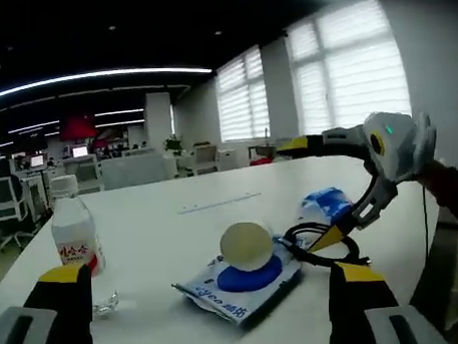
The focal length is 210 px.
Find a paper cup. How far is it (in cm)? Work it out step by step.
Position in the image: (248, 246)
Opposite edges: (219, 245), (272, 245)
Apparent size = 272 − 219 = 53 px
Actual size ≈ 7.1 cm
Depth = focal length × actual size / apparent size = 210 × 7.1 / 53 = 28.1 cm
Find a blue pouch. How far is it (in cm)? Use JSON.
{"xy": [325, 206], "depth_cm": 43.5}
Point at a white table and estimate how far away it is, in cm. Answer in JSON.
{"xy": [149, 246], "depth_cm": 40.5}
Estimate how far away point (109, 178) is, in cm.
129.8
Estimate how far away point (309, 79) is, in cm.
259.7
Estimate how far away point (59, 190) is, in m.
0.182
